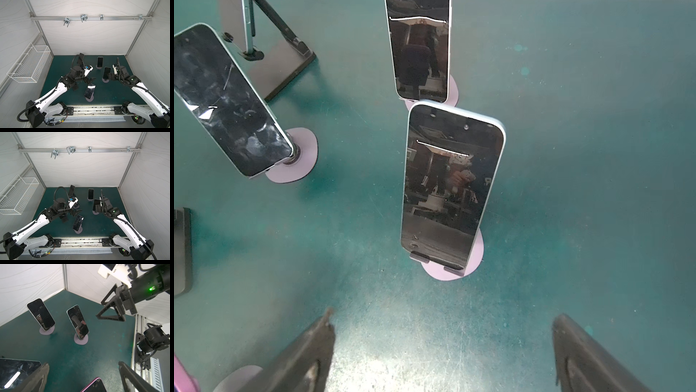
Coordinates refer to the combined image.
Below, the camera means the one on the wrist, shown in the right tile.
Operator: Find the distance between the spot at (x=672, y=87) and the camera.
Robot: 33.4 cm
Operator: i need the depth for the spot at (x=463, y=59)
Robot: 38.6 cm
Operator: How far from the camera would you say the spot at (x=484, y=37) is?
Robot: 39.4 cm
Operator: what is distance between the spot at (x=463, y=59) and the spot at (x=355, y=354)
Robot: 41.3 cm
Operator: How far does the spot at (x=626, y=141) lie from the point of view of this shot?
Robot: 32.0 cm
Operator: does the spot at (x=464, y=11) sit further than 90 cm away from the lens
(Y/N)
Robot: N
